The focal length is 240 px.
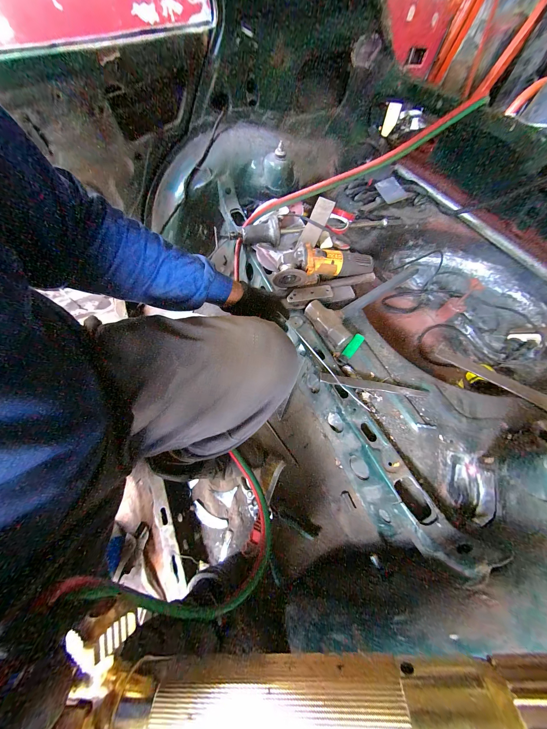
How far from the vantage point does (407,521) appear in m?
0.397

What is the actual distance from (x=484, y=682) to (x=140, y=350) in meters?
0.377

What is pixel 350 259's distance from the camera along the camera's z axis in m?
0.631

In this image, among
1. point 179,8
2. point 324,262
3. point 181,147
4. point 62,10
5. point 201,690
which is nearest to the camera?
point 201,690

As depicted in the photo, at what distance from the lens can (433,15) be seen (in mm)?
1454

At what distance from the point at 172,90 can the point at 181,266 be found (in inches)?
27.06

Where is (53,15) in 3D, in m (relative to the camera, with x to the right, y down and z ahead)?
(-0.965, -1.529, 1.031)

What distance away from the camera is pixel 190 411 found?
328 mm

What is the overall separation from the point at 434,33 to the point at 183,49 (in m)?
2.090

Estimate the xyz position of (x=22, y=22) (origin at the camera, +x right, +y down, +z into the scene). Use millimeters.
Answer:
(-1093, -1492, 1027)

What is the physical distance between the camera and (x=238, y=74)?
0.686 m

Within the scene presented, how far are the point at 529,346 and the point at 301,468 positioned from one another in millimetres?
753

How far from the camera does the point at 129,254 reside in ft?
1.138

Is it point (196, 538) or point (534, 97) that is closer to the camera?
point (196, 538)

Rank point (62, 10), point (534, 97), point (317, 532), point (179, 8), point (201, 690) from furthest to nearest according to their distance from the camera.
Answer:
point (179, 8) → point (62, 10) → point (534, 97) → point (317, 532) → point (201, 690)

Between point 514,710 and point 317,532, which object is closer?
point 514,710

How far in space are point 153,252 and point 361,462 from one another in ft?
1.737

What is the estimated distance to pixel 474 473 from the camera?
440mm

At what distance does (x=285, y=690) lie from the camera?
0.307 ft

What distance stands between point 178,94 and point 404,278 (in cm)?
82.2

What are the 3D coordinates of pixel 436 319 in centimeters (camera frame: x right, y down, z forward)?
(52.6, -14.4, 75.9)

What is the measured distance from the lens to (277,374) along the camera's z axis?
0.322 m

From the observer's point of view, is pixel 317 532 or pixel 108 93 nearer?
pixel 317 532
